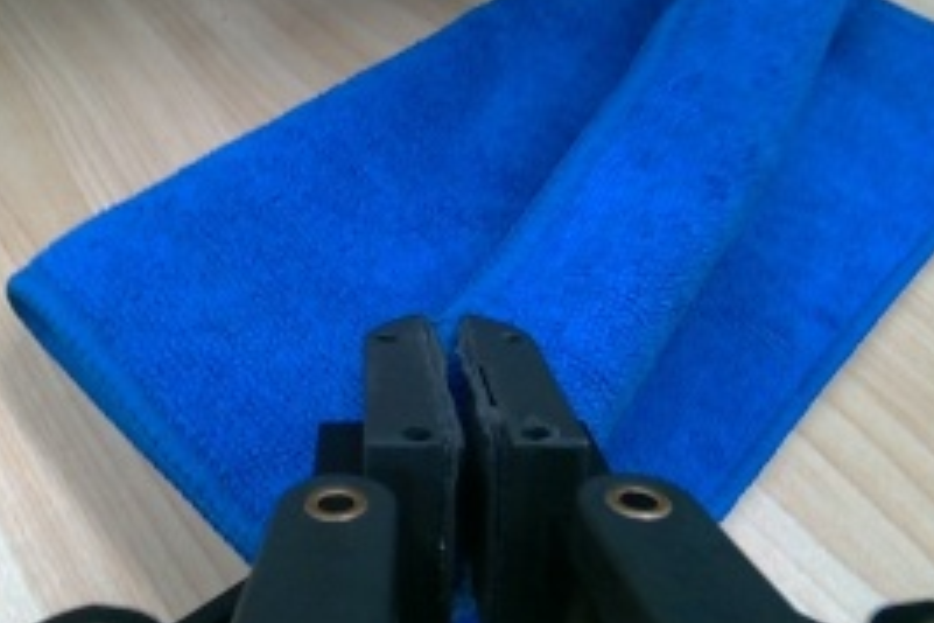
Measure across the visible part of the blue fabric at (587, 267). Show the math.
Physical span ~ 14.5 cm
Edges: (454, 24), (721, 513)
Span in pixels = sqrt((721 - 454)**2 + (513 - 24)**2) = 557 px
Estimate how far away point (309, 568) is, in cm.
6.1
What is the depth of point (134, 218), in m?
0.16
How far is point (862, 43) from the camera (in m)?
0.25
